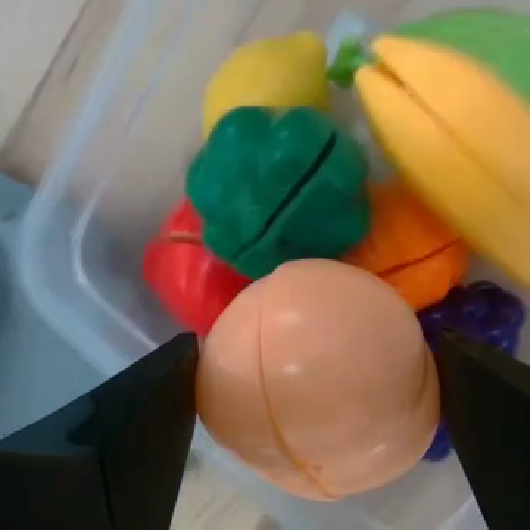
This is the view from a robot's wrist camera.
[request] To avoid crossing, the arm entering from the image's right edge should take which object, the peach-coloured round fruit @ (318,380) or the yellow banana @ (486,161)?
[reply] the yellow banana
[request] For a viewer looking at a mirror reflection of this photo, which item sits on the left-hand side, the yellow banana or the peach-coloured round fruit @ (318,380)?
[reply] the yellow banana
